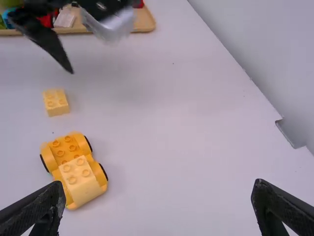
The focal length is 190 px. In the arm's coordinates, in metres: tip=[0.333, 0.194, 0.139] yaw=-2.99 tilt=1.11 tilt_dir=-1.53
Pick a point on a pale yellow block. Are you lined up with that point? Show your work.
Pale yellow block: pixel (78, 179)
Spot straight below the gripper: (129, 234)
Gap right in the image ≈ -0.066 m
Gap up in the image ≈ 0.050 m
Image right, in the arm's axes = (cos(yaw), sin(yaw)) = (cos(-2.99), sin(-2.99)) = (-0.989, -0.151)
Image up, in the arm's axes = (-sin(yaw), cos(yaw)) = (0.151, -0.989)
Move = gap right × image right + gap up × image up = -0.066 × (-0.989, -0.151) + 0.050 × (0.151, -0.989) = (0.073, -0.039) m
Target = tip + move = (0.333, 0.194) + (0.073, -0.039) = (0.406, 0.155) m
Length of the move = √(0.073² + (-0.039)²) = 0.083 m
Lined up (within 0.02 m)? 0.083 ≥ 0.02, so no
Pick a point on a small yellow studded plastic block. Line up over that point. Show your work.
Small yellow studded plastic block: pixel (56, 101)
Spot straight below the gripper: (129, 234)
Gap right in the image ≈ -0.130 m
Gap up in the image ≈ 0.174 m
Image right, in the arm's axes = (cos(yaw), sin(yaw)) = (cos(-2.99), sin(-2.99)) = (-0.989, -0.151)
Image up, in the arm's axes = (-sin(yaw), cos(yaw)) = (0.151, -0.989)
Move = gap right × image right + gap up × image up = -0.130 × (-0.989, -0.151) + 0.174 × (0.151, -0.989) = (0.155, -0.152) m
Target = tip + move = (0.333, 0.194) + (0.155, -0.152) = (0.488, 0.042) m
Length of the move = √(0.155² + (-0.152)²) = 0.217 m
Lined up already (within 0.02 m)? 0.217 ≥ 0.02, so no
